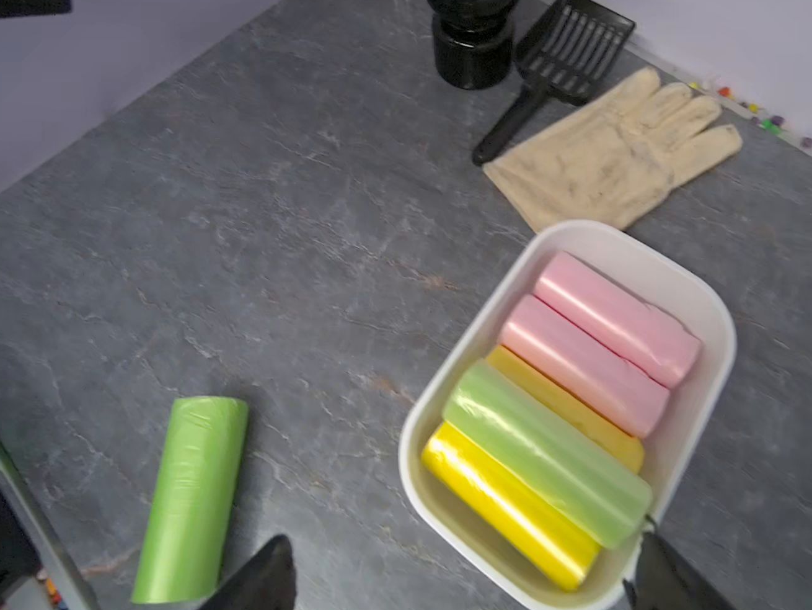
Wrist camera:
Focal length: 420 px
Prompt: how wide is the pink roll at x=538, y=333, more than 2 cm?
[A] Yes [B] No
Response: A

Prompt: I'd like the real length of the pink roll at x=538, y=333, please.
[A] 27 cm [B] 13 cm [C] 3 cm [D] 6 cm
Response: B

Prompt: Distance between the pink roll at x=538, y=333 and the green roll at x=207, y=421 please
[A] 56 cm [B] 25 cm
Response: B

Prompt: Who's closer to the camera, the pink roll at x=538, y=333 or the yellow roll at x=559, y=548?
[A] the pink roll [B] the yellow roll
Response: B

